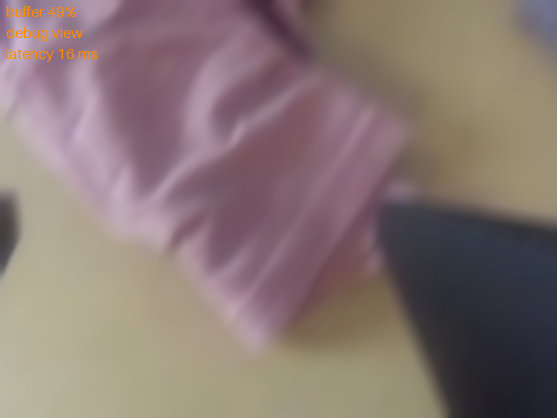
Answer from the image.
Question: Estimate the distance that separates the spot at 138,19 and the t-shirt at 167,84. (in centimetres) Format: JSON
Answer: {"answer_cm": 3.5}

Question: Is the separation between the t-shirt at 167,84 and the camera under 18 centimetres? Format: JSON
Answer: {"answer": false}

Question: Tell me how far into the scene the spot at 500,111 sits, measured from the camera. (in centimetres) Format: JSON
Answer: {"answer_cm": 31.1}

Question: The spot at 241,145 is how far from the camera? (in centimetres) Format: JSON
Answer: {"answer_cm": 26.3}

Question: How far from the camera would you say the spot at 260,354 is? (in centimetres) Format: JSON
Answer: {"answer_cm": 28.3}

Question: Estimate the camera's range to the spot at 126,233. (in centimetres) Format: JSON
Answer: {"answer_cm": 28.4}

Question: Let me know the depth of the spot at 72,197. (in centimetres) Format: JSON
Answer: {"answer_cm": 28.7}

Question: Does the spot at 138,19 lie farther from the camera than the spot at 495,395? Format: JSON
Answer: {"answer": true}

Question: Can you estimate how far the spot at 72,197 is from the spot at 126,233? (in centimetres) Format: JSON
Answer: {"answer_cm": 3.5}

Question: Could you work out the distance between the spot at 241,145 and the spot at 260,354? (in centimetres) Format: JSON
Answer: {"answer_cm": 10.3}

